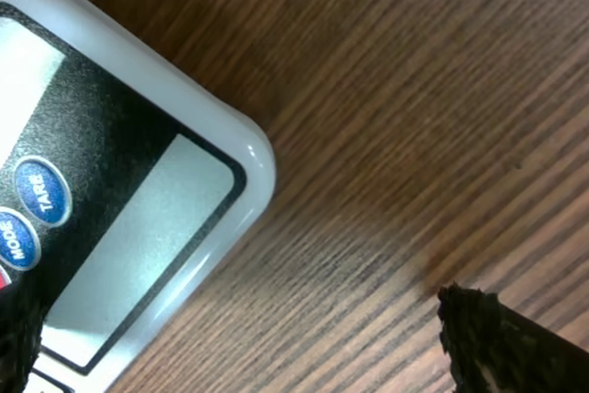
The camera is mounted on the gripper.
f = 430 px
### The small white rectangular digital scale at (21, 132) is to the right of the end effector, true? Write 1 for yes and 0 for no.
0

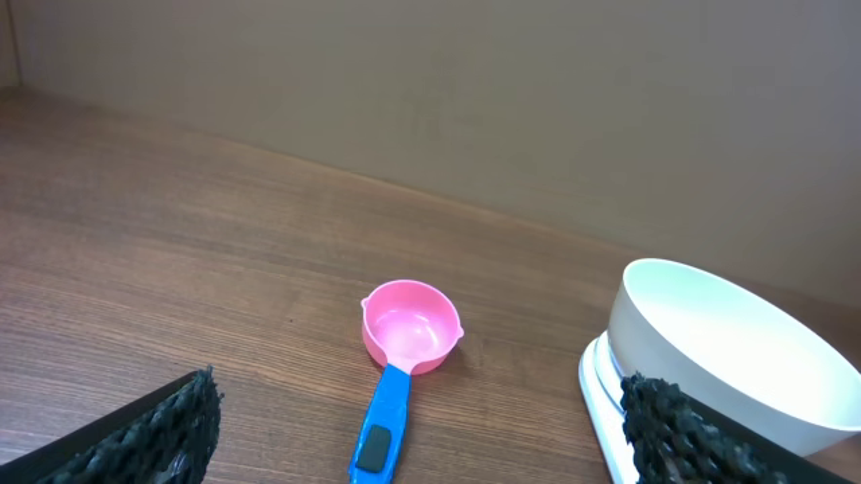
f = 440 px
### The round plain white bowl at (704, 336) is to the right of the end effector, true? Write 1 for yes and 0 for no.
1

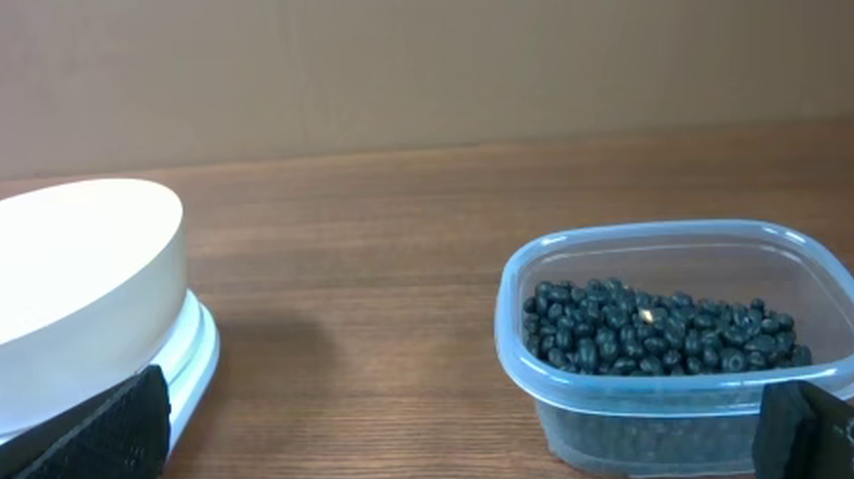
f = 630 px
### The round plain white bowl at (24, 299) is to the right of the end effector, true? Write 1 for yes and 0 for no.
0

